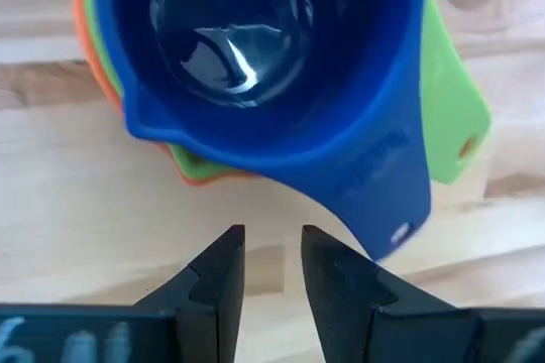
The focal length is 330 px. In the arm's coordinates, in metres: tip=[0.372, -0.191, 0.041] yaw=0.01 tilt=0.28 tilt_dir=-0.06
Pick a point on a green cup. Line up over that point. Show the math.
Green cup: at (448, 101)
Spot straight below the gripper: (239, 187)
Offset right in the image ~ 0.052 m
Offset up in the image ~ 0.044 m
Image right, in the arm's axes = (cos(yaw), sin(yaw)) = (cos(0.01), sin(0.01)) = (1.000, 0.010)
Image up, in the arm's axes = (-sin(yaw), cos(yaw)) = (-0.010, 1.000)
Move = offset right * image right + offset up * image up = 0.052 * (1.000, 0.010) + 0.044 * (-0.010, 1.000) = (0.052, 0.045) m
New position = tip + move = (0.372, -0.191) + (0.052, 0.045) = (0.424, -0.146) m
Distance to move = sqrt(0.052**2 + 0.045**2) = 0.069 m
Lined up to begin with (within 0.02 m)? 0.069 >= 0.02, so no
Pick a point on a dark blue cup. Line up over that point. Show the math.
Dark blue cup: at (265, 82)
Spot straight below the gripper: (239, 187)
Offset right in the image ~ 0.007 m
Offset up in the image ~ 0.049 m
Image right, in the arm's axes = (cos(yaw), sin(yaw)) = (cos(0.01), sin(0.01)) = (1.000, 0.010)
Image up, in the arm's axes = (-sin(yaw), cos(yaw)) = (-0.010, 1.000)
Move = offset right * image right + offset up * image up = 0.007 * (1.000, 0.010) + 0.049 * (-0.010, 1.000) = (0.007, 0.049) m
New position = tip + move = (0.372, -0.191) + (0.007, 0.049) = (0.379, -0.142) m
Distance to move = sqrt(0.007**2 + 0.049**2) = 0.049 m
Lined up to begin with (within 0.02 m)? 0.049 >= 0.02, so no
